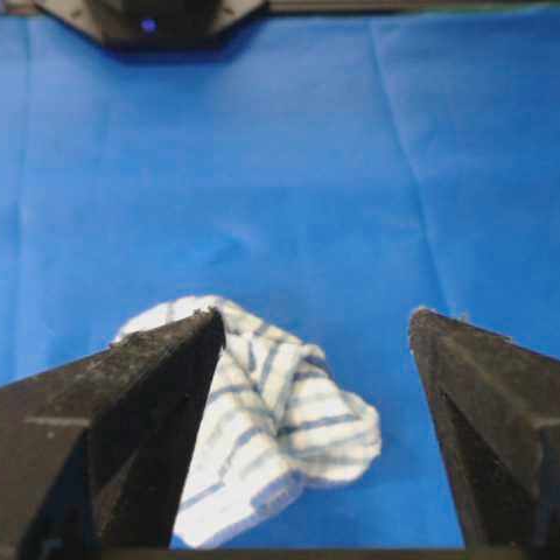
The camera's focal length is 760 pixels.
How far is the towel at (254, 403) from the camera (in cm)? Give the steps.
True size ≈ 11.6 cm
Edges: (222, 298), (286, 508)
Apparent size = sqrt((286 - 222)^2 + (508 - 298)^2) = 220 px
Depth = focal length * true size / apparent size = 760 * 11.6 / 220 = 40.1 cm
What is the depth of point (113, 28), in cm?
62.0
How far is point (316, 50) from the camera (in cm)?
64.9
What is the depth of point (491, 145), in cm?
59.7
